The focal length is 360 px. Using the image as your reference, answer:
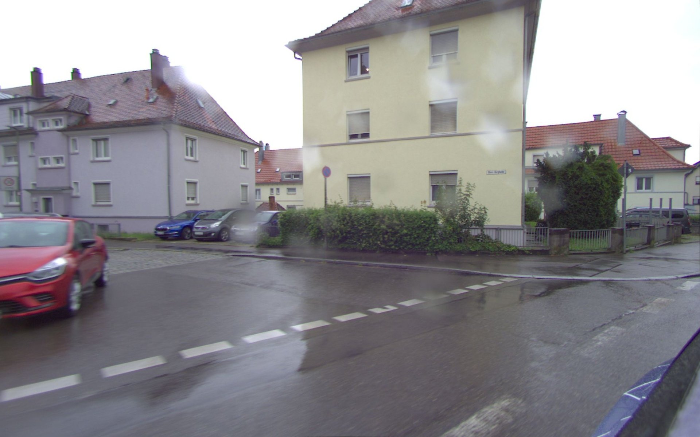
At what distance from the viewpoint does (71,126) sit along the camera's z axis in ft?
76.6

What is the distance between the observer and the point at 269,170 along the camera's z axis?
48.4 meters

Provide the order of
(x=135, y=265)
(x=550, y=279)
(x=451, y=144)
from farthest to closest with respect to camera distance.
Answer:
(x=451, y=144)
(x=135, y=265)
(x=550, y=279)

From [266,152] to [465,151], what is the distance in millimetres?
40816

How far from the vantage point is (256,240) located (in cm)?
1487

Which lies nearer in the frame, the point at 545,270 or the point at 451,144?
the point at 545,270

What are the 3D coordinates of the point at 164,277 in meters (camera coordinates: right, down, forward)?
(-4.27, 1.43, 8.55)

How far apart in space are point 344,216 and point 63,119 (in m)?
21.9

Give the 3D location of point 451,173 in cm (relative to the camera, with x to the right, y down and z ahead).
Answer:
(435, -162, 1487)

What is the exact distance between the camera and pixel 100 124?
74.4 feet

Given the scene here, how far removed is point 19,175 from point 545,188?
94.1 feet

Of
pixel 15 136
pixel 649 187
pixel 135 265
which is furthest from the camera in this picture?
pixel 649 187

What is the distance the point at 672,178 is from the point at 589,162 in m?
20.3

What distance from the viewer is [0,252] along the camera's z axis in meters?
4.85

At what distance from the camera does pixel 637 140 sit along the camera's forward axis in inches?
1298

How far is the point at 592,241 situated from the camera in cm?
1440

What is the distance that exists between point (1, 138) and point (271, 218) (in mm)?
22390

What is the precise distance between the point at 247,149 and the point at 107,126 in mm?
9619

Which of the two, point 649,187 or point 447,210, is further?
point 649,187

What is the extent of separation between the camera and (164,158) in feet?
70.6

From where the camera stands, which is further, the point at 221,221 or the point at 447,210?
the point at 221,221

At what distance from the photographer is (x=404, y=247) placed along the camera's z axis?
40.3 ft

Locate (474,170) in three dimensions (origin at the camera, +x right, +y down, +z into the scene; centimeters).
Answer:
(512, -168, 1436)
